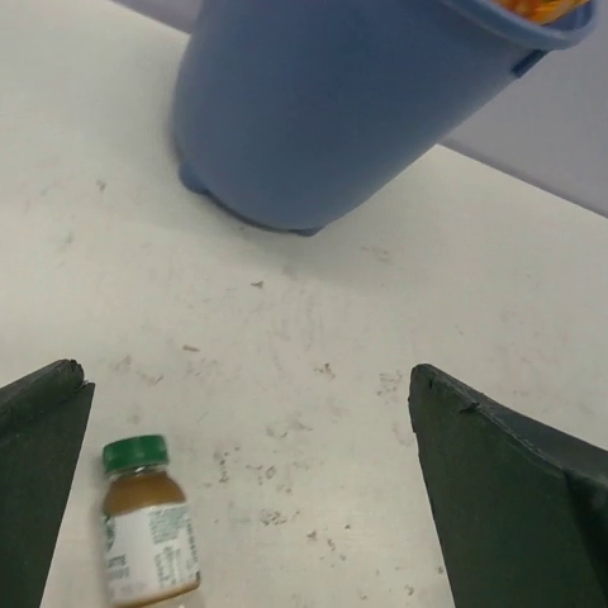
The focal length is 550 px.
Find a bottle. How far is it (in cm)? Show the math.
Location: (150, 563)
Edges: (105, 527), (190, 519)
Size in pixels = √((190 - 105)² + (527 - 519)²) = 85 px
True size ≈ 4.8 cm
Distance from the camera = focal length × true size / size in pixels = 550 × 4.8 / 85 = 31.1 cm
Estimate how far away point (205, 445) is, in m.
0.402
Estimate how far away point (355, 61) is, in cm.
32.0
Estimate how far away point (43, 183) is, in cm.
42.9
